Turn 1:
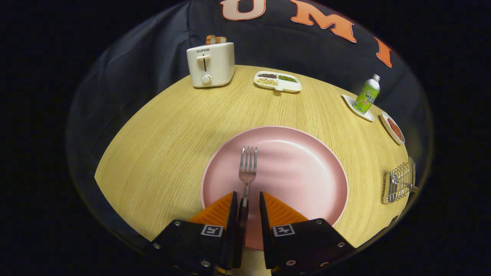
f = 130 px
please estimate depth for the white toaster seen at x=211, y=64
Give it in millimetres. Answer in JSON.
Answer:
{"result_mm": 269}
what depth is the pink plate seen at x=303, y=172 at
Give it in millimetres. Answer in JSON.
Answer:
{"result_mm": 175}
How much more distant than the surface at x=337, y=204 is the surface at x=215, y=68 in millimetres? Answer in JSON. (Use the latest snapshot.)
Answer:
{"result_mm": 156}
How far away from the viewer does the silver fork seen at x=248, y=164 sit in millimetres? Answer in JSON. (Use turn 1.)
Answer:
{"result_mm": 179}
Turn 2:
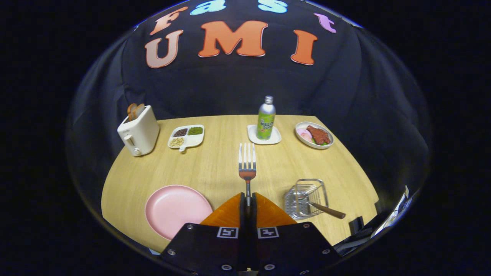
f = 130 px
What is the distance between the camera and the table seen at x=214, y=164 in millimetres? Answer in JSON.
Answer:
{"result_mm": 414}
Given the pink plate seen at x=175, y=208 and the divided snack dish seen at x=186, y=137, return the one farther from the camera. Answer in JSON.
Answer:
{"result": "divided snack dish"}
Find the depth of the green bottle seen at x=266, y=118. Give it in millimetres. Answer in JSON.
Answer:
{"result_mm": 444}
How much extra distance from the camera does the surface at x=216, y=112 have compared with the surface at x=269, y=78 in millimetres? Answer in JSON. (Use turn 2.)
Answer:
{"result_mm": 156}
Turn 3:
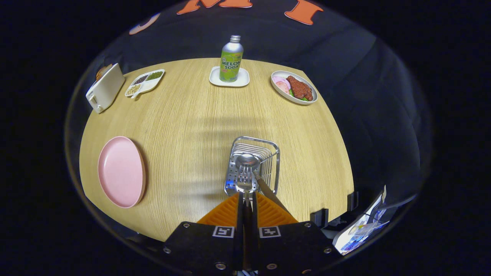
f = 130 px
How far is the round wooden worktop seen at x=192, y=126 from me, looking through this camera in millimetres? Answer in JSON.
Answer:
{"result_mm": 286}
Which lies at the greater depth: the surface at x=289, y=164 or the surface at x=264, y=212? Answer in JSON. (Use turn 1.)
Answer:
{"result": "surface at x=289, y=164"}
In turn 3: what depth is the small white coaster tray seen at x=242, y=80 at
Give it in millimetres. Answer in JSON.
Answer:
{"result_mm": 391}
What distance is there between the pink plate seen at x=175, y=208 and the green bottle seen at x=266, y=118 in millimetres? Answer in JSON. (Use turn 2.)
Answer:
{"result_mm": 449}
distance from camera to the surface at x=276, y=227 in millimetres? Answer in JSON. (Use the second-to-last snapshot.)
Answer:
{"result_mm": 62}
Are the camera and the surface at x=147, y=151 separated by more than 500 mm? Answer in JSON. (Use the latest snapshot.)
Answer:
{"result": false}
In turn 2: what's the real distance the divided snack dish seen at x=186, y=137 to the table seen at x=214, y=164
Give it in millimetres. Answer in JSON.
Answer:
{"result_mm": 216}
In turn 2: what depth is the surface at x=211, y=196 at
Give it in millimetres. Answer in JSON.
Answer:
{"result_mm": 311}
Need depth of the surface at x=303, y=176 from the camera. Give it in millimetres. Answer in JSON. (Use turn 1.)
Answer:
{"result_mm": 172}
